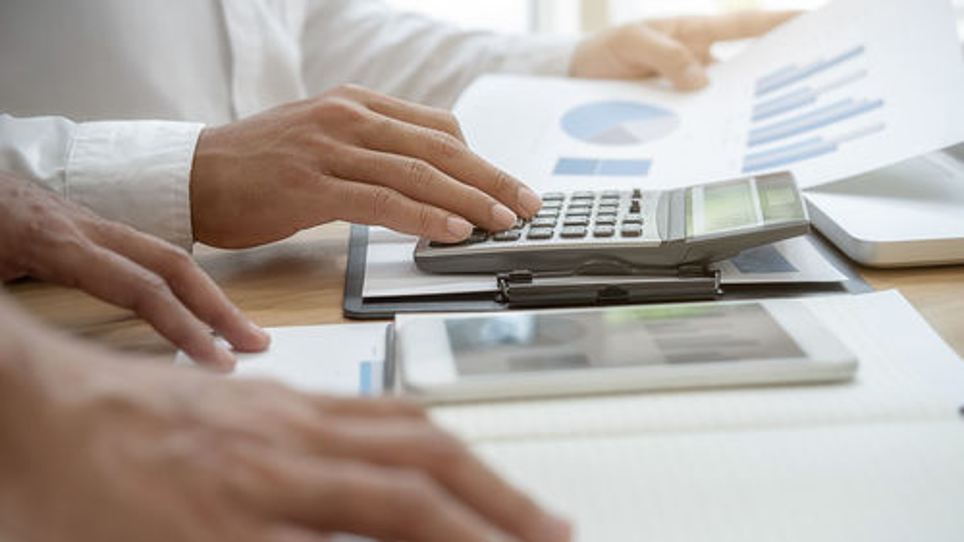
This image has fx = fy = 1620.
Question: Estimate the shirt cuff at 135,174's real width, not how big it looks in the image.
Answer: 6.3 cm

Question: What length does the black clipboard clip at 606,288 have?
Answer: 9.8 cm

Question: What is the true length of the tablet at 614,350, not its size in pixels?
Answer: 17.6 cm

